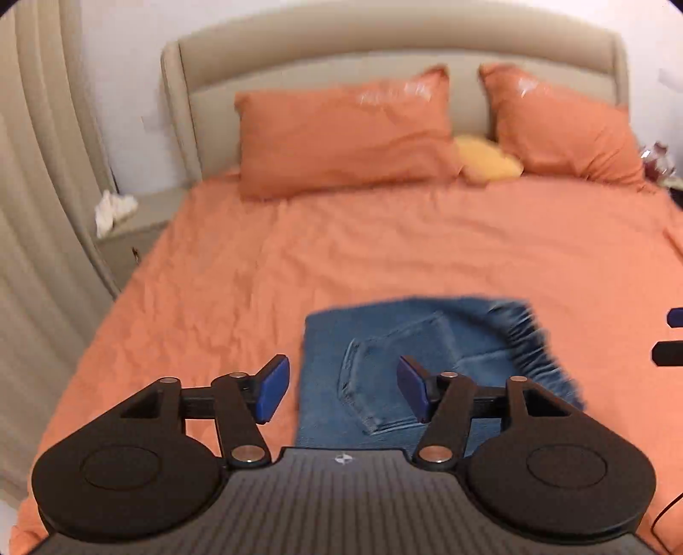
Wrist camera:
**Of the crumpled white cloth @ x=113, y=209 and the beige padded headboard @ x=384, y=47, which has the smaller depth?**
The beige padded headboard is nearer the lens.

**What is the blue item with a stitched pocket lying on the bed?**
A folded denim garment

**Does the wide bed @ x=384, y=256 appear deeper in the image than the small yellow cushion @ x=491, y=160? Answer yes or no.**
no

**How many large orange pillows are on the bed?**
There are two large orange pillows.

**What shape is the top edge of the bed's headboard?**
It is a gentle arch with rounded corners.

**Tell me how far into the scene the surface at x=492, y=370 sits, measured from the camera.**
That's 31.6 centimetres.

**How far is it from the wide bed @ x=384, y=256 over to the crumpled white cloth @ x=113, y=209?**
The distance is about 115.1 centimetres.

